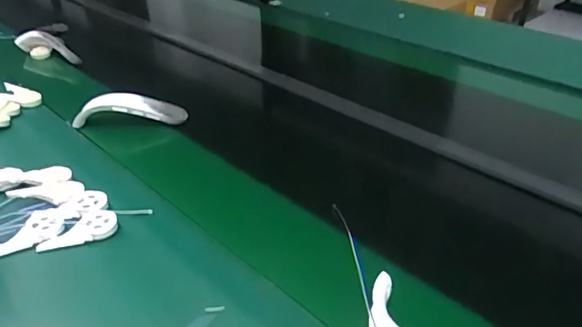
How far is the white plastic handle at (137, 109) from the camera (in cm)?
88.5
